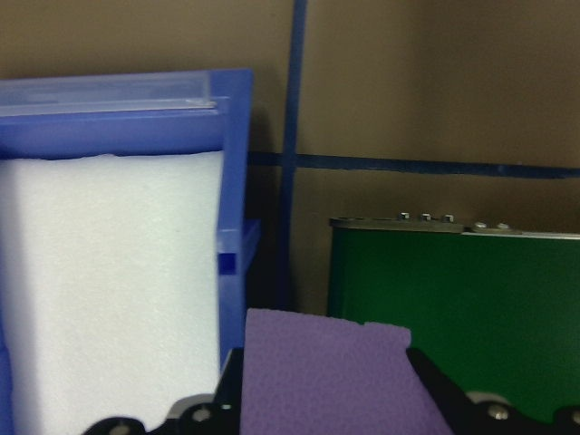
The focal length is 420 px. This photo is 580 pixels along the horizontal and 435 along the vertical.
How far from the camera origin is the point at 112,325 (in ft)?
1.013

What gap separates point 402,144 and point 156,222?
0.635 feet

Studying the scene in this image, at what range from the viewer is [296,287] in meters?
0.337

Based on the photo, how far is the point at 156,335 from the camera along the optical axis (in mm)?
310

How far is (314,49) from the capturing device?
315 mm

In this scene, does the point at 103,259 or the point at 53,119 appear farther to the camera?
the point at 103,259

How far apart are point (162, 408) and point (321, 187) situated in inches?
8.17

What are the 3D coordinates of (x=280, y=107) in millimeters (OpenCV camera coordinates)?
(-10, -84, 320)

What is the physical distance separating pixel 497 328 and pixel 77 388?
0.302 m

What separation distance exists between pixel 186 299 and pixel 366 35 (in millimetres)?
237

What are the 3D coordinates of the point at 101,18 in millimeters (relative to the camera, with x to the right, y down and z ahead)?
(-143, -149, 312)

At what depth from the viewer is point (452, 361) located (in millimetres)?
272

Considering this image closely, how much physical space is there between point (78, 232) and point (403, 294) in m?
0.230

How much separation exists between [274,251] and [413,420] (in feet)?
0.726

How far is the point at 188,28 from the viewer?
1.026 ft

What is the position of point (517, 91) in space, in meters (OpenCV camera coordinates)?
(0.171, -0.097, 0.320)

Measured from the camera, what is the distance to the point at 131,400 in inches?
12.47

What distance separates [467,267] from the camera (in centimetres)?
26.5

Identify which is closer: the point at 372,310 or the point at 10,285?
the point at 372,310

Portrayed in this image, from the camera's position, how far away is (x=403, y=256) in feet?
0.865
